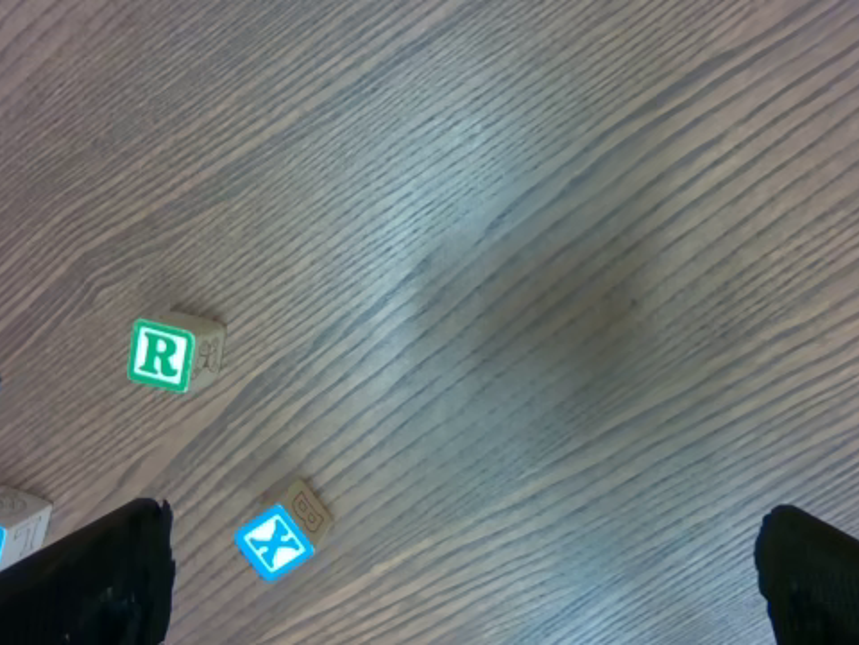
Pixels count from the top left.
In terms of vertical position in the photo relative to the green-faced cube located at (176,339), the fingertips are further down.
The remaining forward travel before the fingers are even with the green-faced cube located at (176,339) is 166 mm.
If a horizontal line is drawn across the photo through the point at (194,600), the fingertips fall above it.
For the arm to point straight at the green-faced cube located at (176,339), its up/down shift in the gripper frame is 48 mm down.
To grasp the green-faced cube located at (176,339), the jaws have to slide left.
